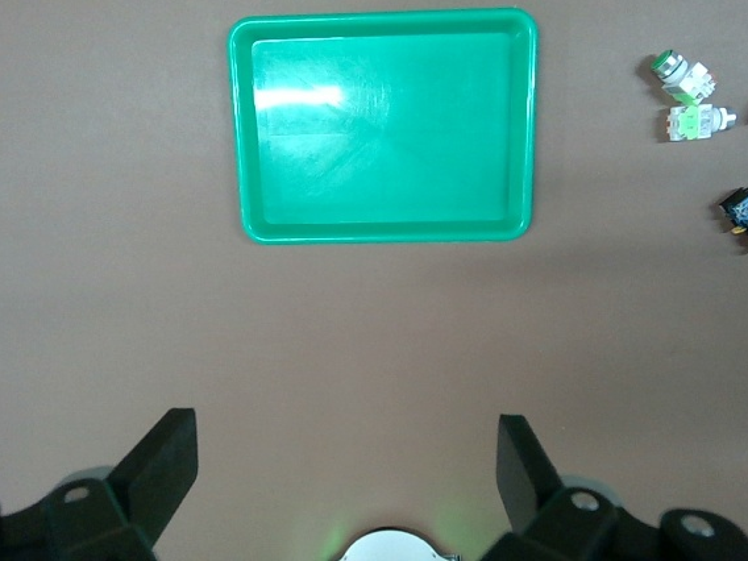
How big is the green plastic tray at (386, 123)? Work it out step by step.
Physical size ≈ 33.3 cm
Edge pixels: (236, 133), (532, 122)
Size in the image = √((532 - 236)² + (133 - 122)²) = 296 px
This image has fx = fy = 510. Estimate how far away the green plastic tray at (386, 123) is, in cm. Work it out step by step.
Distance = focal length · physical size / size in the image = 510 · 33.3 / 296 = 57.4 cm
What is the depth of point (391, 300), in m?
0.644
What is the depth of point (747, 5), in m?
0.556
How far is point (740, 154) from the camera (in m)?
0.592
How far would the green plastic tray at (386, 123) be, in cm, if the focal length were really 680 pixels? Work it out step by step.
Distance = focal length · physical size / size in the image = 680 · 33.3 / 296 = 76.5 cm
